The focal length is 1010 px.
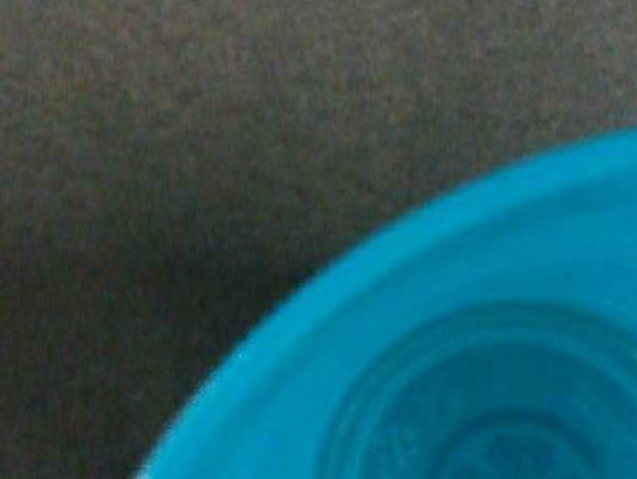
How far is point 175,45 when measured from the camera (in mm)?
137

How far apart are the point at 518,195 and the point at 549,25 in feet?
0.299

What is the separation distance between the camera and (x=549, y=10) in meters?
0.135

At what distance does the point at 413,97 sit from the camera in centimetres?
13.5

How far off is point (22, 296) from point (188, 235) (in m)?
0.024

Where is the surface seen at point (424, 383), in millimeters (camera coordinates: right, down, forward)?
(14, 19, 132)

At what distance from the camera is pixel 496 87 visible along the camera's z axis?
13.5cm

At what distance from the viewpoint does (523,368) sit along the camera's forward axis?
13.2 centimetres

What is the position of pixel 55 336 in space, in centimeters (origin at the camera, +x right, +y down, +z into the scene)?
(-3.5, 1.3, 13.7)

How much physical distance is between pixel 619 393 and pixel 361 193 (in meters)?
0.043

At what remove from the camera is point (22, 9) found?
0.450 ft

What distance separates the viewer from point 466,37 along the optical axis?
135mm

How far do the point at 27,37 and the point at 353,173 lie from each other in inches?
1.85

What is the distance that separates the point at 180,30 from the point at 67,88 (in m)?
0.017

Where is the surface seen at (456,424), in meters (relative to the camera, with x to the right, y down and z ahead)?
(0.018, 0.024, 0.132)

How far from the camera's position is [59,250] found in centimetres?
13.7

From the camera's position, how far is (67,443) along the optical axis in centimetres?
13.6
